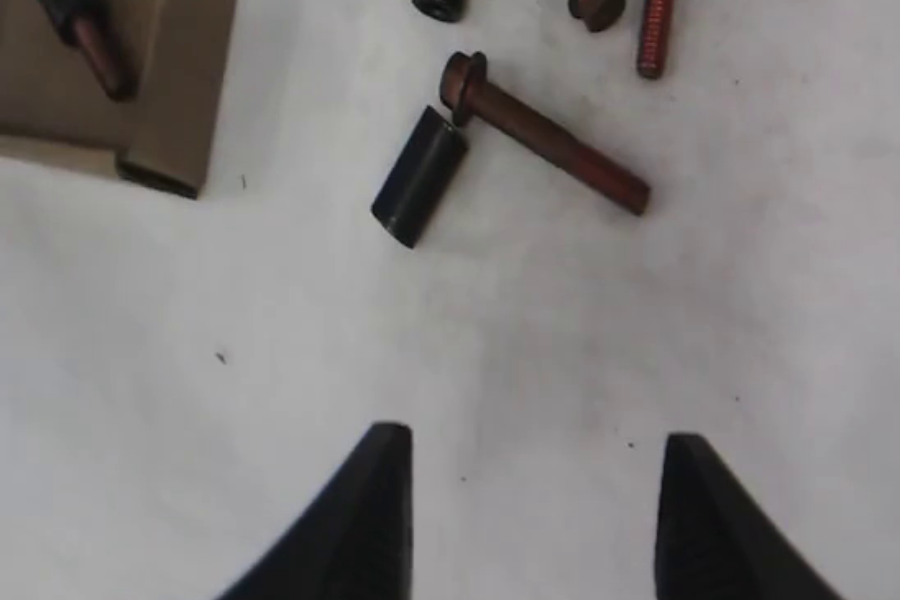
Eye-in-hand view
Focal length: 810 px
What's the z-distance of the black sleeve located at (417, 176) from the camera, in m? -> 0.227 m
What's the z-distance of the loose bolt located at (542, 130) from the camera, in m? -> 0.217 m
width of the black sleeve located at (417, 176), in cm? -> 1.7 cm
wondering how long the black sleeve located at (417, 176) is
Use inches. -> 1.4 in
